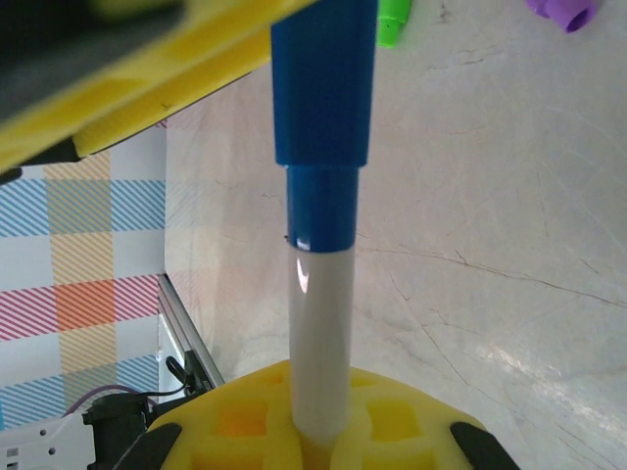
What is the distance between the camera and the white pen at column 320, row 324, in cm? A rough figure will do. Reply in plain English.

Its depth is about 5 cm.

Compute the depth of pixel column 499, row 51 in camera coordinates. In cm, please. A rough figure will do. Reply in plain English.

Depth: 14 cm.

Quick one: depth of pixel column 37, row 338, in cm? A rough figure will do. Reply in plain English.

I'd say 63 cm.

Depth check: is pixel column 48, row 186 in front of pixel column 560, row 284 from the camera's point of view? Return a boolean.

False

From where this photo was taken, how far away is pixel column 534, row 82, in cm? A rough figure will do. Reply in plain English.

I'd say 13 cm.

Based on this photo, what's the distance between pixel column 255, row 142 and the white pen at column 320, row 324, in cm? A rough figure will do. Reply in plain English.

They're about 29 cm apart.

